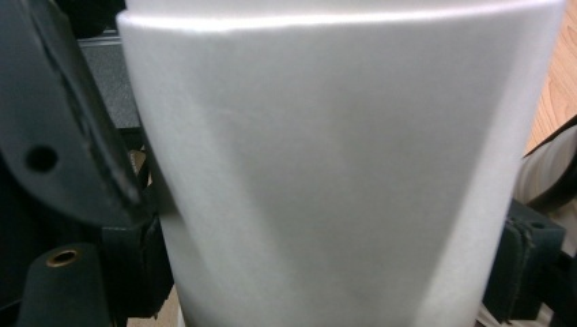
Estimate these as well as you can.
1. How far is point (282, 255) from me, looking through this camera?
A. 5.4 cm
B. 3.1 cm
A
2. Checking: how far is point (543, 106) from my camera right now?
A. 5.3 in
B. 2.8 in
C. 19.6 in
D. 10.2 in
D
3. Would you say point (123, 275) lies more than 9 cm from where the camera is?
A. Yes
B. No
B
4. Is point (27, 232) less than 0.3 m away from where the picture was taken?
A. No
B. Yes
B
